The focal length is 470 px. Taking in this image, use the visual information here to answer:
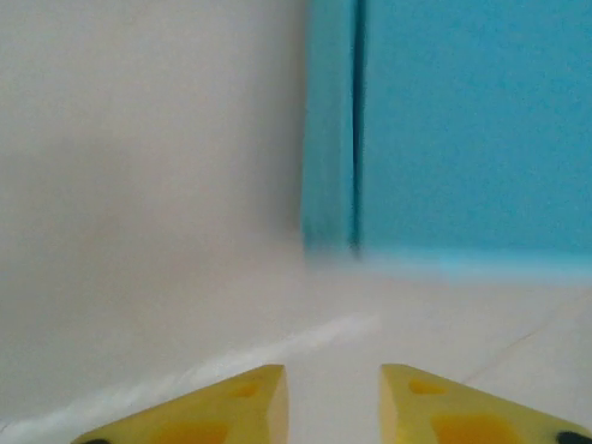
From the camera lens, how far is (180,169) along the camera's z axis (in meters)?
0.15

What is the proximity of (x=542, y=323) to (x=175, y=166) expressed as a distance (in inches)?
7.29

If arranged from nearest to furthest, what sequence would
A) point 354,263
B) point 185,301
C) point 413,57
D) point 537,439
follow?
1. point 537,439
2. point 413,57
3. point 185,301
4. point 354,263

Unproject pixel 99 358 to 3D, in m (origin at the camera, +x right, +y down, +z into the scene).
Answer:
(-0.058, 0.040, 0.142)

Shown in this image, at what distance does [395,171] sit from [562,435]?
3.15 inches

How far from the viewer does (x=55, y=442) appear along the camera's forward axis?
0.457 ft

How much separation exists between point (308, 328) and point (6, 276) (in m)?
0.09

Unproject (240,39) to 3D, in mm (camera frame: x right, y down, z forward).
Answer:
(-18, -59, 151)

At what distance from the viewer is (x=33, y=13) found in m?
0.13

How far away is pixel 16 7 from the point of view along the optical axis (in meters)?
0.13

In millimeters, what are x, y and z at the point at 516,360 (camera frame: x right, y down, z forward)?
(104, 65, 216)

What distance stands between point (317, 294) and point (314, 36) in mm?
87

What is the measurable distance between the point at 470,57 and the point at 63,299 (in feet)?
0.45

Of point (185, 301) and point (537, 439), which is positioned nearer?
point (537, 439)

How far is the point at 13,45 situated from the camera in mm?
127

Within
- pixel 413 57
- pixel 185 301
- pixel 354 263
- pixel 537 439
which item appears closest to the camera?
pixel 537 439

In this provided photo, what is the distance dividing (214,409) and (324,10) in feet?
0.36

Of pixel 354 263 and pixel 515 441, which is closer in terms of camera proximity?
pixel 515 441

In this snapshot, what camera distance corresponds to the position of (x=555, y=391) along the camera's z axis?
0.23 m

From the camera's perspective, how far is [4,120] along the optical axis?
12.8 centimetres

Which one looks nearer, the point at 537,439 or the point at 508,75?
the point at 537,439

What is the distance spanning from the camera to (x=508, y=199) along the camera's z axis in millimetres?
148

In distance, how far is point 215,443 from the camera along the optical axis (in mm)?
72
